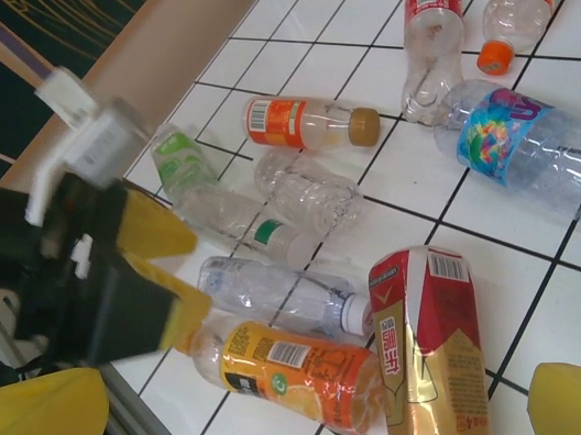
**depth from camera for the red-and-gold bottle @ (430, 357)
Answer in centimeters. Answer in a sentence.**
The red-and-gold bottle @ (430, 357) appears at a camera distance of 26.7 centimeters.

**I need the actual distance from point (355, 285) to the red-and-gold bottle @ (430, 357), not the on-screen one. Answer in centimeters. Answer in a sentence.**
The direct distance between point (355, 285) and the red-and-gold bottle @ (430, 357) works out to 13.7 centimeters.

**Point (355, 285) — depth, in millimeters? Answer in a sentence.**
In this image, the depth of point (355, 285) is roughly 399 millimeters.

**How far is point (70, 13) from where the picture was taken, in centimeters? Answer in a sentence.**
From the lens, point (70, 13) is about 66.1 centimeters away.

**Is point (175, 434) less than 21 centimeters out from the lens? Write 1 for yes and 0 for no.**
0

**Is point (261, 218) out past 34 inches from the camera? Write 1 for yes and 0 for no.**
0

